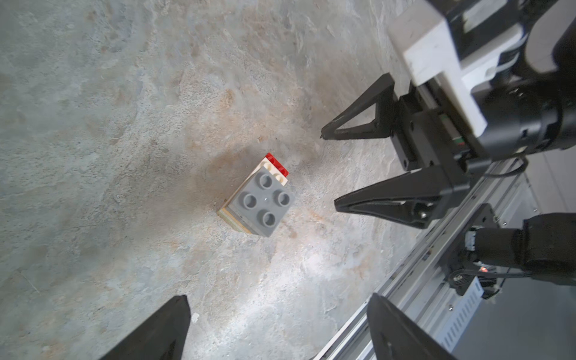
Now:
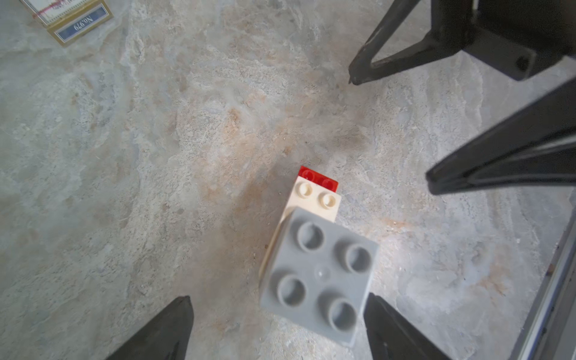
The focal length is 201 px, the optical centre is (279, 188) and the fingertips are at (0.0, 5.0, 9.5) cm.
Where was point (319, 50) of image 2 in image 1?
[306, 75]
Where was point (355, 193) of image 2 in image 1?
[298, 186]
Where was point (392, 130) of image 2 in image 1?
[335, 155]
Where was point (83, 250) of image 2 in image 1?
[70, 150]
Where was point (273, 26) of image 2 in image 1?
[279, 40]
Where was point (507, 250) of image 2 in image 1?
[374, 254]
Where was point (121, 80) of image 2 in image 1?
[141, 21]
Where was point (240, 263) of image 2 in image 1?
[202, 205]
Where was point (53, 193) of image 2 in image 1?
[50, 90]
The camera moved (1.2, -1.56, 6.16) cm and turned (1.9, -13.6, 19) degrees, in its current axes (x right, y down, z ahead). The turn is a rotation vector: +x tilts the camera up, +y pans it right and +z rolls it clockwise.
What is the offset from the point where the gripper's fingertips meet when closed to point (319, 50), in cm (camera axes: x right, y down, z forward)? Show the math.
Same point in image 1: (306, 75)
Lens distortion: small
Corrected for the turn = (306, 75) rotated by (-1.9, 13.6, -19) degrees = (316, 69)
Parallax in y = 69 - 50 = 19 px
Pixels from centre = 69 - 188 = -119 px
Depth = (focal length * move down - pixels from centre * move ahead) / parallax = (201 * (-1.56) - (-119) * 6.16) / 19 = (-313.56 - (-733.04)) / 19 = 419.48 / 19 = 22.1 cm
Right of the camera: about 4.4 cm
Down from the camera: about -14.3 cm
From the fingertips = (right, down, depth) - fingertips = (4.4, -14.3, 22.1) - (0.0, 5.0, 9.5) = (4.4, -19.3, 12.6) cm
Would closing now pinch that exact spot? no
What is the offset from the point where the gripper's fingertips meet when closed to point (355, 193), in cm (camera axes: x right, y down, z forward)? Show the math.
Same point in image 1: (298, 186)
Lens distortion: small, but non-square pixels can throw off triangulation
Depth by eye: about 18.7 cm
Right of the camera = (x - centre x) * depth / focal length = (355 - 279) * 18.7 / 201 = 7.1 cm
Down from the camera = (y - centre y) * depth / focal length = (193 - 188) * 18.7 / 201 = 0.5 cm
From the fingertips = (right, down, depth) - fingertips = (7.1, 0.5, 18.7) - (0.0, 5.0, 9.5) = (7.1, -4.5, 9.2) cm
Would closing now pinch that exact spot? no
